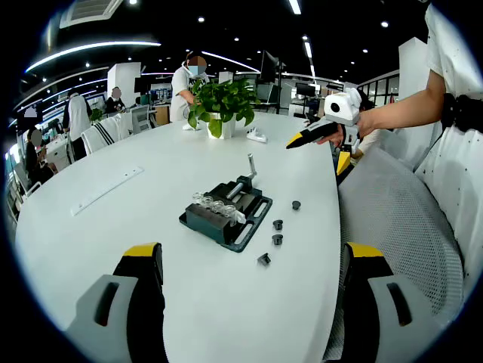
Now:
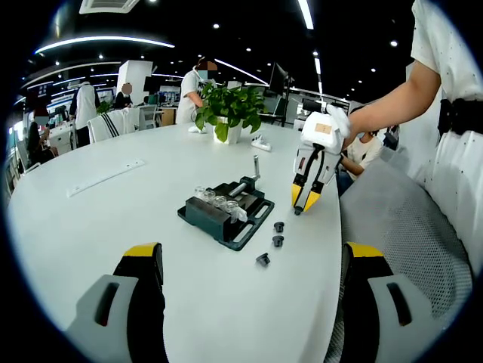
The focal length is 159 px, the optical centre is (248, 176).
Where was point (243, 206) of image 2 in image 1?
[241, 208]
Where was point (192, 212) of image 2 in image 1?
[193, 218]
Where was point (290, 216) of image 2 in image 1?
[289, 212]
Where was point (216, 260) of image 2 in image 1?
[220, 263]
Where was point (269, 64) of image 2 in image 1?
[258, 52]
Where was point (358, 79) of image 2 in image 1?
[351, 60]
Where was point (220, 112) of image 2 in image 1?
[212, 108]
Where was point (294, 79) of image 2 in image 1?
[285, 64]
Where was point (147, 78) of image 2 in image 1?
[137, 79]
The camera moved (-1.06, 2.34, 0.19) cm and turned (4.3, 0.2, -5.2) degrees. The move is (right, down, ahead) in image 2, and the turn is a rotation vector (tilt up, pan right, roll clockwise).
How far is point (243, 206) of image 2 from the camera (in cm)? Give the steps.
Same point in image 1: (241, 208)
Lens distortion: small
Corrected for the turn = (241, 208) rotated by (-4.3, -0.2, 5.2) degrees = (237, 220)
Disparity in y = 220 - 206 = 14 px
Pixels from centre = 220 - 176 = 44 px
Depth = (focal length * move down - pixels from centre * move ahead) / disparity = (159 * 2.34 - 44 * 0.19) / 14 = (372.06 - 8.36) / 14 = 363.7 / 14 = 26.0 cm
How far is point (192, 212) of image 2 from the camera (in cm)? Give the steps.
Same point in image 1: (193, 218)
Lens distortion: too large to triangulate
Estimated depth ~ 23.7 cm
